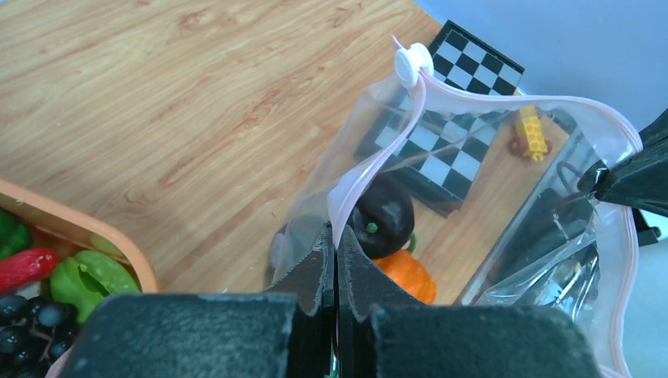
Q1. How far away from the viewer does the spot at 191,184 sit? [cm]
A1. 41.8 cm

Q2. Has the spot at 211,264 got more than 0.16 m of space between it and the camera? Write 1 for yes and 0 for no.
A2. 1

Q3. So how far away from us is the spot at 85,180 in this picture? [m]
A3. 0.392 m

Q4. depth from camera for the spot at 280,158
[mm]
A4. 458 mm

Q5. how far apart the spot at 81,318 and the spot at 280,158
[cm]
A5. 27.0 cm

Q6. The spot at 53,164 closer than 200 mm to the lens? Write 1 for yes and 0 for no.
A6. 0

